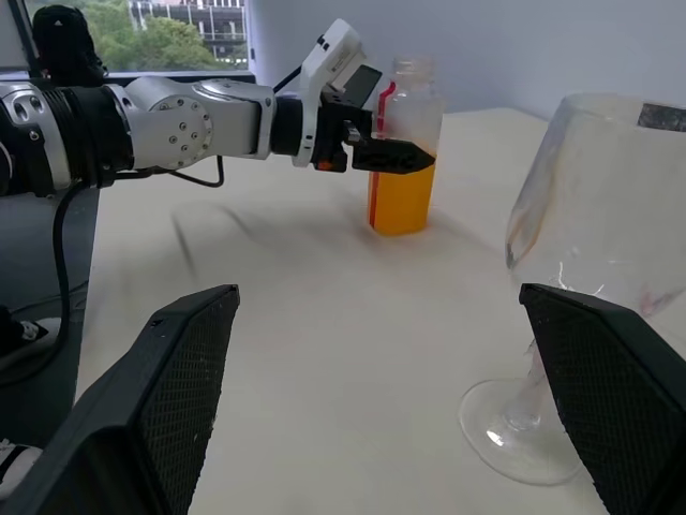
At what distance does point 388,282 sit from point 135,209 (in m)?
0.289

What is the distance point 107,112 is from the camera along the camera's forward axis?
300 millimetres

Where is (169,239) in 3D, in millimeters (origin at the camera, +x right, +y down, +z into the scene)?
(-161, -17, 406)

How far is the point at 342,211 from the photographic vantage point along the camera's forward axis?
46.3 cm

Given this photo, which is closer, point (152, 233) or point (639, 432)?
point (639, 432)

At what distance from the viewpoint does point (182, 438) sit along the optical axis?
0.226ft

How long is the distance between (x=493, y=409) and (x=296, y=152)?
0.261 m

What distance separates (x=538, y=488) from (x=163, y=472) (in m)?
0.213

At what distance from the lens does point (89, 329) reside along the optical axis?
302mm

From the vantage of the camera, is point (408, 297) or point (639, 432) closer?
point (639, 432)

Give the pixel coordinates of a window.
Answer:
(162, 26)

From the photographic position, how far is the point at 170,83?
329 millimetres

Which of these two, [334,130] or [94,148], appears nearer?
[94,148]

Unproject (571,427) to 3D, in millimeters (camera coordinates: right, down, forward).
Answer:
(46, 34, 83)

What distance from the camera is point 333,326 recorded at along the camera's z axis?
310 millimetres

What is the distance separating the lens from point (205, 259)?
1.245 ft

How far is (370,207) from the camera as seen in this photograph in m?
0.429

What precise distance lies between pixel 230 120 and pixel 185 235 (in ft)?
0.419
